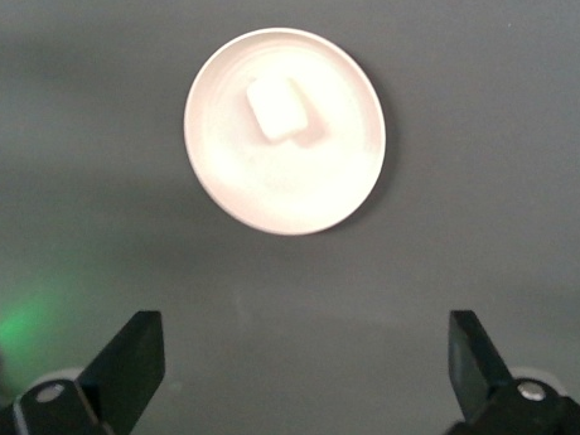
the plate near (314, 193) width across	0.20 m
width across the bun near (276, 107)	0.05 m
